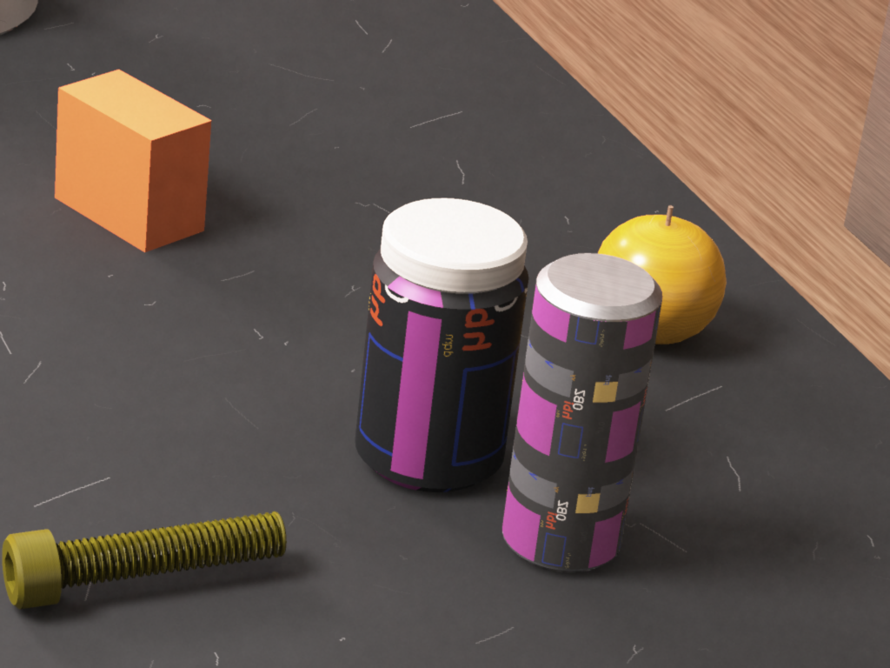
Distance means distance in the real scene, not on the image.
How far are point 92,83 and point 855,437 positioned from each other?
434 mm

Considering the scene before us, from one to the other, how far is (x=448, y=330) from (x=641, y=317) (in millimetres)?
98

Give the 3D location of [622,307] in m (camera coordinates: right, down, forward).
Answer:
(0.073, -0.011, 1.086)

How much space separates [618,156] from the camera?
1.51m

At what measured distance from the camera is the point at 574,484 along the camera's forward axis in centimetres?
112.3

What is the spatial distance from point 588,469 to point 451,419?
0.08 metres

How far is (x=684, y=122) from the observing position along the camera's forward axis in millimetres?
3775

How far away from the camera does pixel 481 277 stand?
1138 millimetres

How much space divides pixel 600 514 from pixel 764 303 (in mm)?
283

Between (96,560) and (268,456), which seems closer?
(96,560)

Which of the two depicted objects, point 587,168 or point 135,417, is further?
point 587,168

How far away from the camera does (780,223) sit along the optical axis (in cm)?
352.9

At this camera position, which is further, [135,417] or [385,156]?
[385,156]

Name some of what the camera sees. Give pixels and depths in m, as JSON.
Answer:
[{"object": "bolt", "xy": [131, 554], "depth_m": 1.095}, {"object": "block", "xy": [132, 159], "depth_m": 1.343}]

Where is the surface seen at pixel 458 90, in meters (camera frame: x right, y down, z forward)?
(0.008, -0.145, 1.570)

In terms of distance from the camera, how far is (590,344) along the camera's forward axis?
42.87 inches

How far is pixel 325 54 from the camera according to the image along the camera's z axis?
159.5 cm

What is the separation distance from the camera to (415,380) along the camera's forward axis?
3.809 ft
